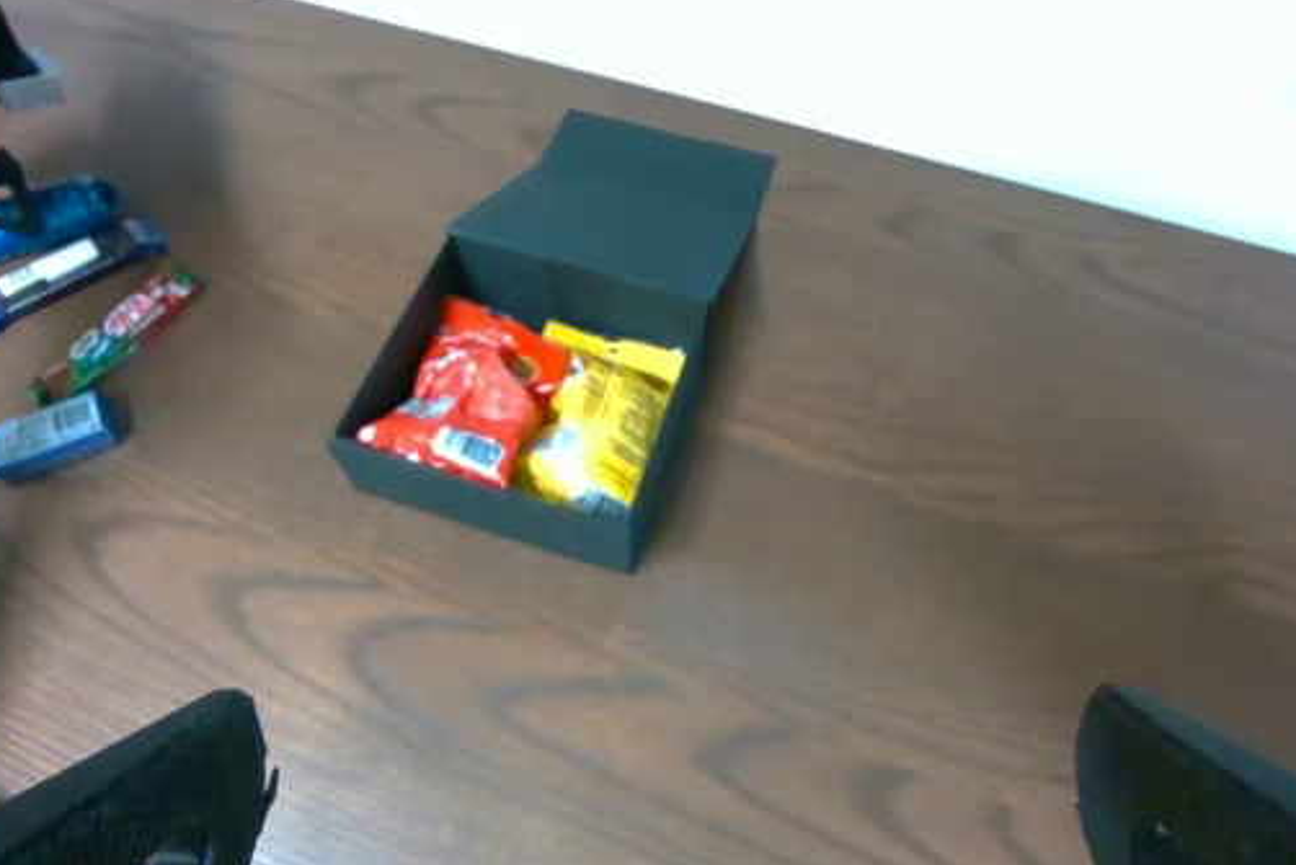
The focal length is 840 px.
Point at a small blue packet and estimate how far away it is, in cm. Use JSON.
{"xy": [60, 435], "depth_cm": 57.0}
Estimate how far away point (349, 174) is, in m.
0.73
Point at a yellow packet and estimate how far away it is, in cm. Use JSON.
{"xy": [582, 463], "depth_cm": 54.7}
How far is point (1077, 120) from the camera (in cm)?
70.4
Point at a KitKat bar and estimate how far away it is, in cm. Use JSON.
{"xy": [169, 293], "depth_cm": 64.7}
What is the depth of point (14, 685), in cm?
51.1
